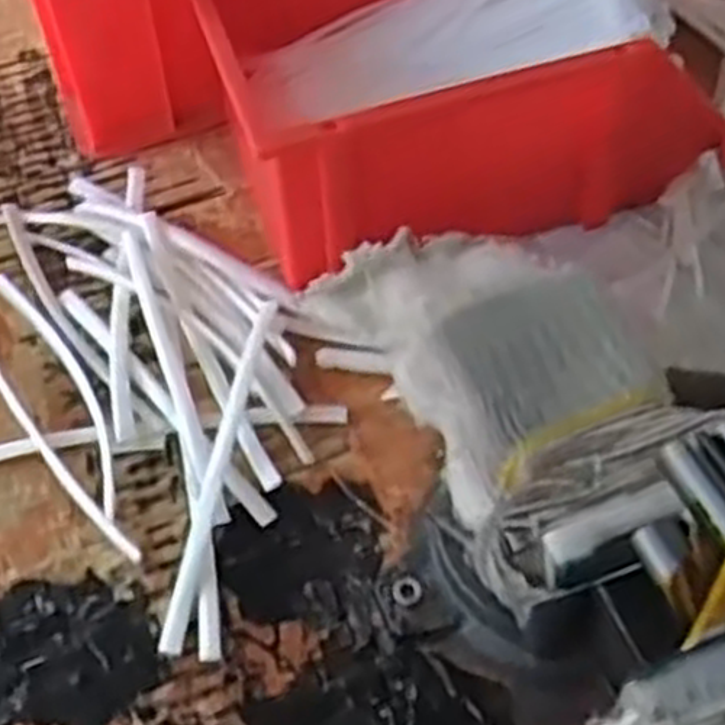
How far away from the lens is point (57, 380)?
543mm

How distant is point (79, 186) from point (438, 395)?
307mm

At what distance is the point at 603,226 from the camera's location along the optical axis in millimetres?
599

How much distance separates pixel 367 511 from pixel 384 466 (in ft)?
0.07

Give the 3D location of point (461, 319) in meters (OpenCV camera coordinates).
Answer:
(0.037, -0.016, 0.416)

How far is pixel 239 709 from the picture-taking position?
44.5cm

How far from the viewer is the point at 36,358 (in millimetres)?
550

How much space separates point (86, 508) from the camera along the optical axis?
489 millimetres

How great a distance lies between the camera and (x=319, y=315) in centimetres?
46.9

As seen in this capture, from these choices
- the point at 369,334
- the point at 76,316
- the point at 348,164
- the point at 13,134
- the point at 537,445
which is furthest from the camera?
the point at 13,134

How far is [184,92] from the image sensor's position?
24.94 inches

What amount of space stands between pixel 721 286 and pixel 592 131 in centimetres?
10.3

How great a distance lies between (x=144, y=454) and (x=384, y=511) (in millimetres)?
115

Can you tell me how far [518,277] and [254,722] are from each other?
201 mm

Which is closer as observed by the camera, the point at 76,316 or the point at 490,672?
the point at 490,672

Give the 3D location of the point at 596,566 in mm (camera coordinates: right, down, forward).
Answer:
(69, 60, 338)

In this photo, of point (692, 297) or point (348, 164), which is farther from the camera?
point (692, 297)

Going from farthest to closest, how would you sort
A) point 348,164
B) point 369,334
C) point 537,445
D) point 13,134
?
point 13,134 → point 348,164 → point 369,334 → point 537,445

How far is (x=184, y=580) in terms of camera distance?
1.552 ft

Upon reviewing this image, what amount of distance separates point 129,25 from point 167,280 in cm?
14.2

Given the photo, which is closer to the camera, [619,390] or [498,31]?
[619,390]

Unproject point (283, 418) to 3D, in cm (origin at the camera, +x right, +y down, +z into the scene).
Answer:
(-3.7, 2.6, 51.8)

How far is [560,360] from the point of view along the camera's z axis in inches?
15.88
